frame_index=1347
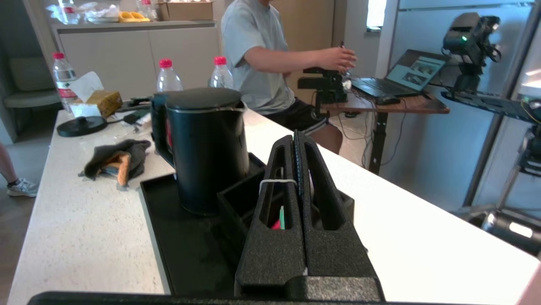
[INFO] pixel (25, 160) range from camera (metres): 2.6
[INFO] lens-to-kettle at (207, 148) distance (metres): 0.4
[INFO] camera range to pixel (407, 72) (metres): 1.3
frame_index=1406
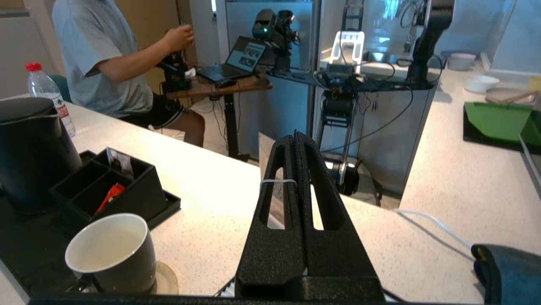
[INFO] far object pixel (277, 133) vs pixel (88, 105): pixel (277, 133)
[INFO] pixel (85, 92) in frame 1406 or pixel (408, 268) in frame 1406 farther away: pixel (85, 92) in frame 1406
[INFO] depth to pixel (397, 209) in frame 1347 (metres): 0.4
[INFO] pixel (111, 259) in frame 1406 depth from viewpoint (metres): 0.3
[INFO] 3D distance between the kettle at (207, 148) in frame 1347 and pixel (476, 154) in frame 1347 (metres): 1.3
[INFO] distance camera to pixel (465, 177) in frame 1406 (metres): 0.6
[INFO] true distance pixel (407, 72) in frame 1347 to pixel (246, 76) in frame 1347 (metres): 0.8
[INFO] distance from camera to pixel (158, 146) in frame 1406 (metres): 0.7
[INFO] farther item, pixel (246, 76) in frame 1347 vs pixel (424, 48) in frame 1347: pixel (424, 48) in frame 1347
